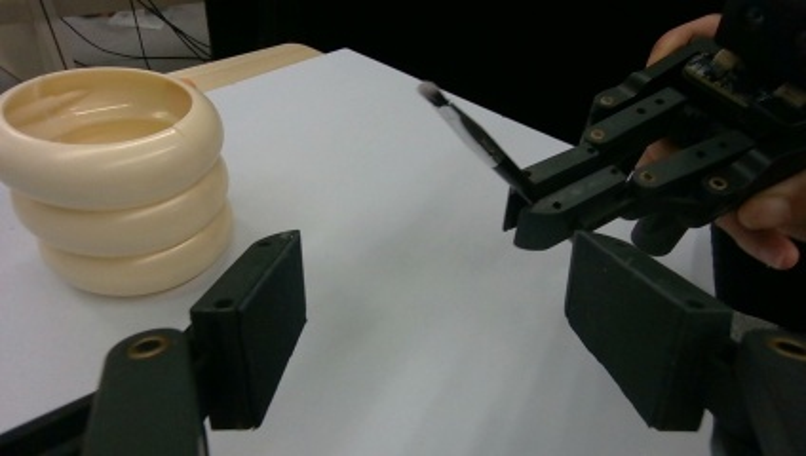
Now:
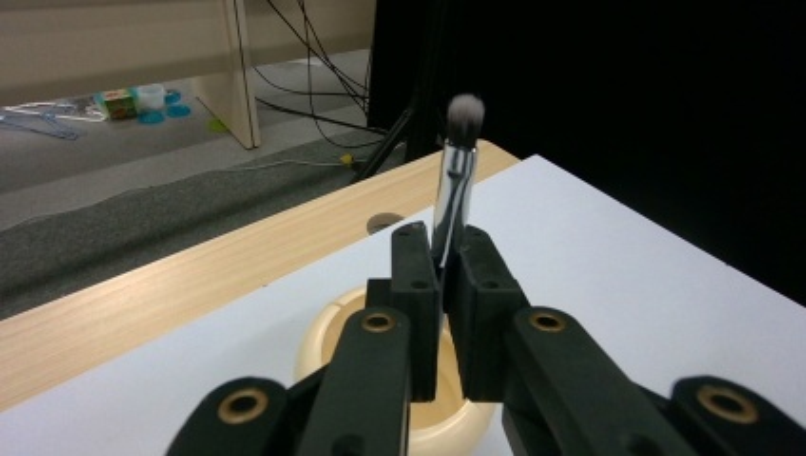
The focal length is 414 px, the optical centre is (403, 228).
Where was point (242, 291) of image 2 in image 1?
out of view
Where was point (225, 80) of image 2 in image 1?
[26, 37]
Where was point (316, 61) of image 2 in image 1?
[154, 22]
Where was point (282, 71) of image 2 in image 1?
[111, 35]
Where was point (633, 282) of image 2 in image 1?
[419, 130]
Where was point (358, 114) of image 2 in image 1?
hidden
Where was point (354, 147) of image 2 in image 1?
hidden
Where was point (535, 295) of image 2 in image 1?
[324, 142]
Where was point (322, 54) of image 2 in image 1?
[151, 6]
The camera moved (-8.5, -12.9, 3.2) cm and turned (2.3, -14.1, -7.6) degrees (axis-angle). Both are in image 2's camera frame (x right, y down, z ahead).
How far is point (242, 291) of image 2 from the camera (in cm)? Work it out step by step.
In image 1: out of view, so can't triangulate
Depth: about 36.3 cm
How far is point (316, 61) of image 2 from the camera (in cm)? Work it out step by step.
In image 1: (154, 22)
Lens distortion: small
Corrected for the turn = (154, 22) rotated by (-2.3, 14.1, 7.6) degrees = (304, 40)
Disparity in y = 40 - 61 = -21 px
Pixels from centre = 40 - 228 = -188 px
Depth = (focal length * move down - pixels from centre * move ahead) / disparity = (414 * (-12.9) - (-188) * 3.2) / (-21) = (-5340.6 - (-601.6)) / (-21) = -4739 / (-21) = 225.7 cm
